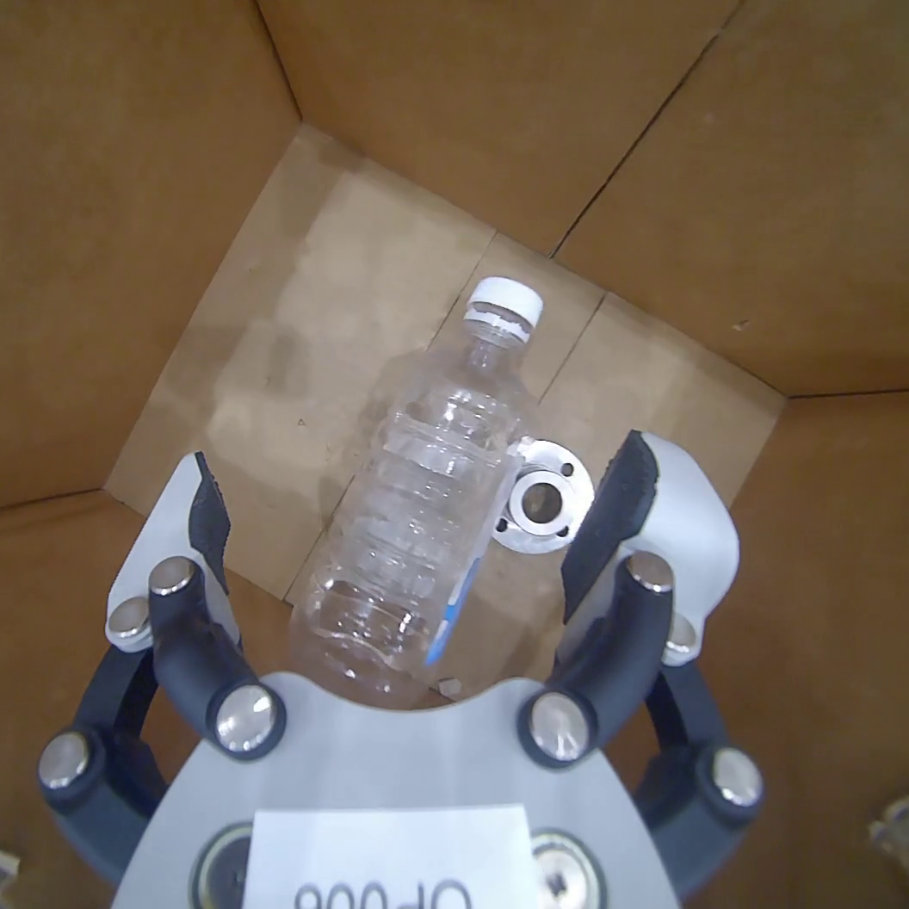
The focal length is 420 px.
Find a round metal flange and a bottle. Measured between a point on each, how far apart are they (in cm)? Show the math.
Round metal flange: at (551, 497), depth ~ 19.0 cm
Bottle: at (394, 566), depth ~ 16.1 cm
Offset across the image ~ 7.5 cm
Depth offset = 19.0 - 16.1 = 2.9 cm
Total distance = sqrt(offset across the image**2 + depth offset**2) = sqrt(7.5**2 + 2.9**2) = 8.0 cm
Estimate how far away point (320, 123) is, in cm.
19.1
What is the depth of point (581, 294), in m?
0.200
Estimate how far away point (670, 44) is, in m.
0.083
